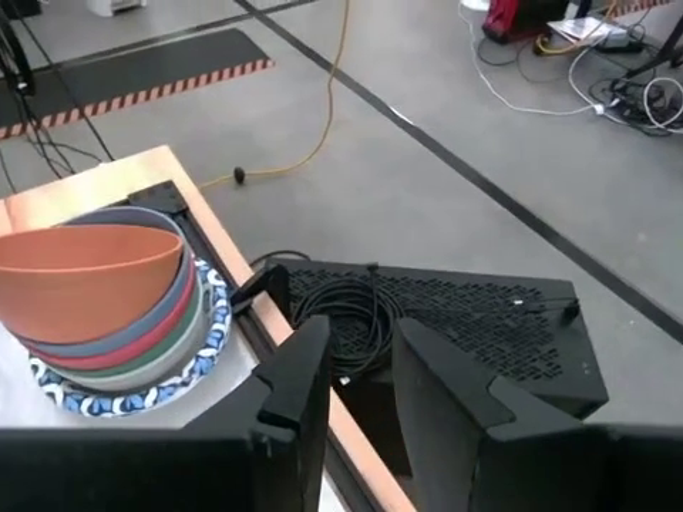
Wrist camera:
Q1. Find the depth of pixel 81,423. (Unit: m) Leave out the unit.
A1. 0.405

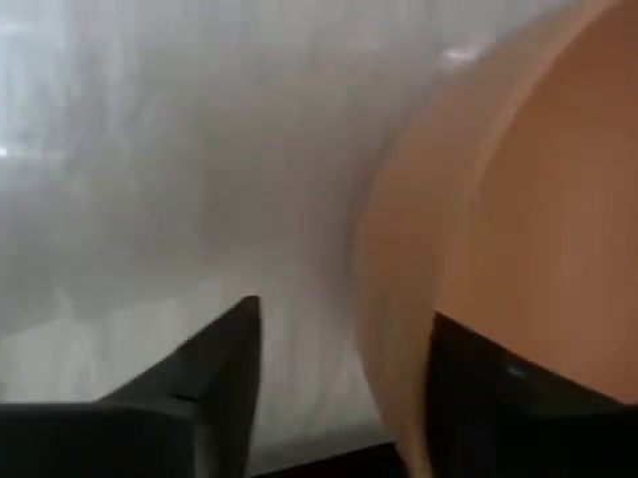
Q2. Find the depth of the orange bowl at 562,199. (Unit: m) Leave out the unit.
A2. 0.169

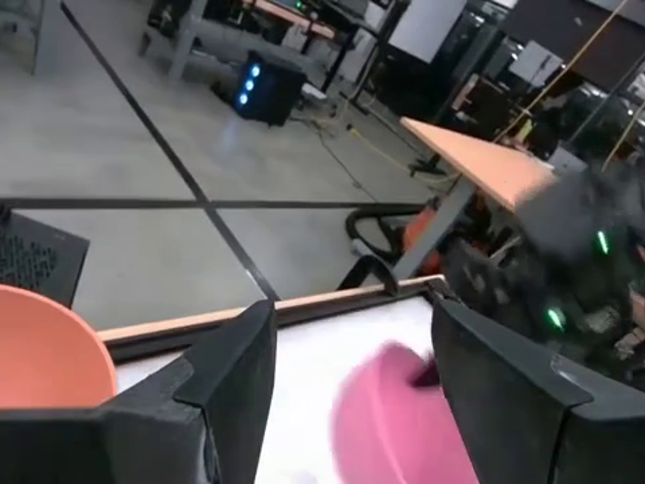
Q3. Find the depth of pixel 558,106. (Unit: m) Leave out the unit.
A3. 4.002

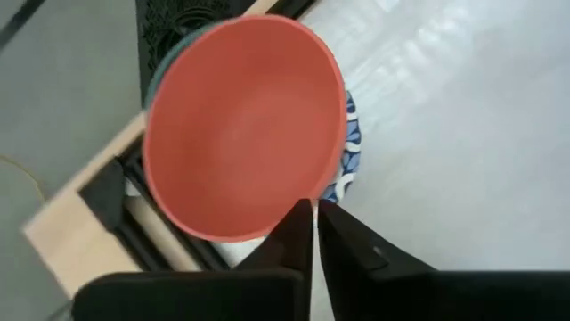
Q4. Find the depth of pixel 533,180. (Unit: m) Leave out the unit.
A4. 0.259

